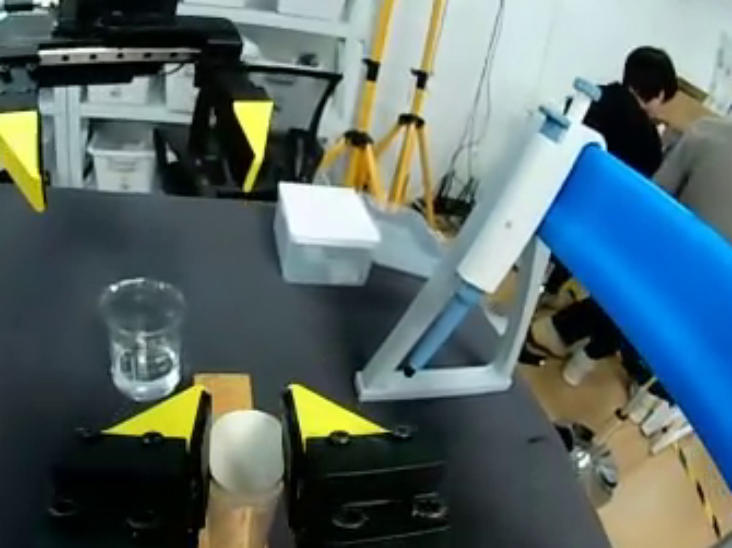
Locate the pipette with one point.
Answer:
(503,221)

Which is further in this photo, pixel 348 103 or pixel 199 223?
pixel 348 103

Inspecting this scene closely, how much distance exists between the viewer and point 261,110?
0.638 ft

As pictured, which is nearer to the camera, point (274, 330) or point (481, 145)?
point (274, 330)

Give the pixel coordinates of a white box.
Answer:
(326, 234)

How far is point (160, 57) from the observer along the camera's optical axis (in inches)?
8.17

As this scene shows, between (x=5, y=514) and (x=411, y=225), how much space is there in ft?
1.863

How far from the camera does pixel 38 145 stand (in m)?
0.133

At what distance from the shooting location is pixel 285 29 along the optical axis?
5.997 ft

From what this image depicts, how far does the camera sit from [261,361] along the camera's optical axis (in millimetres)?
409

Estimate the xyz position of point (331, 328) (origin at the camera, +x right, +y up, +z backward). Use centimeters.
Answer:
(-3.5, -5.6, -47.4)

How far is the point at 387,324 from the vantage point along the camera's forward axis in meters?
0.502

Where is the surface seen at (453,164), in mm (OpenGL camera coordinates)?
(528, 618, -2624)

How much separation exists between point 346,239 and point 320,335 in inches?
4.40

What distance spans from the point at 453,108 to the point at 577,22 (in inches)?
40.95

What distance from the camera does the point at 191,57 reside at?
0.704 ft

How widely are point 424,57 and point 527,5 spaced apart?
961mm

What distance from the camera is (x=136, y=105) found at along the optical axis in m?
1.518

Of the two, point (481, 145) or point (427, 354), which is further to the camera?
point (481, 145)
